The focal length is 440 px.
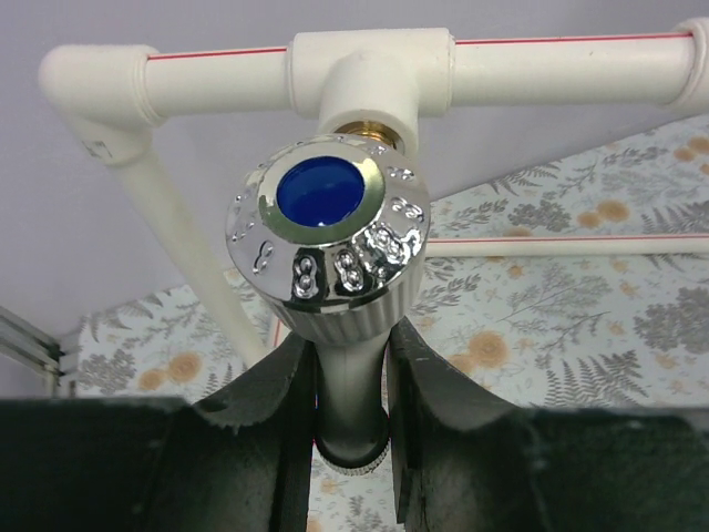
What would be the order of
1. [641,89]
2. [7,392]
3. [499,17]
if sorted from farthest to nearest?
1. [7,392]
2. [499,17]
3. [641,89]

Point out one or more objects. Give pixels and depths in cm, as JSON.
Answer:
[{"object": "white plastic faucet", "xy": [352, 388], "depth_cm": 11.6}, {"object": "chrome round knob", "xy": [327, 238], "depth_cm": 8.7}, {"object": "tee fitting", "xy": [371, 78], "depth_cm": 15.2}]

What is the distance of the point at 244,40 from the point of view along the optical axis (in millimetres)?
388

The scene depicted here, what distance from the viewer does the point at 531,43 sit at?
0.16 m

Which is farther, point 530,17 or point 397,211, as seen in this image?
point 530,17

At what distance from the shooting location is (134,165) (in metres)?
0.20

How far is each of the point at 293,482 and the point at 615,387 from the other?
1.616 feet

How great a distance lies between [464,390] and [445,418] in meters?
0.02

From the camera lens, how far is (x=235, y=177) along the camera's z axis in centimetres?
49.7

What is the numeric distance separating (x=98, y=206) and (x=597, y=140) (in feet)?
2.31

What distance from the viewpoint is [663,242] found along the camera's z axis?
1.861 feet

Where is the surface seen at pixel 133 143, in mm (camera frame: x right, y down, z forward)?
(-103, -56, 195)

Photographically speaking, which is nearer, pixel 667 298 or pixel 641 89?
pixel 641 89

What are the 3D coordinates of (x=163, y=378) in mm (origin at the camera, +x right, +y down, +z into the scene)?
(-237, 134, 517)

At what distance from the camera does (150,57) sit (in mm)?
176

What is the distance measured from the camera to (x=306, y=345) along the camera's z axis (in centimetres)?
11.2

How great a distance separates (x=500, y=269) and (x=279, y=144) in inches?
12.48

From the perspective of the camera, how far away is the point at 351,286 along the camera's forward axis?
0.282 feet
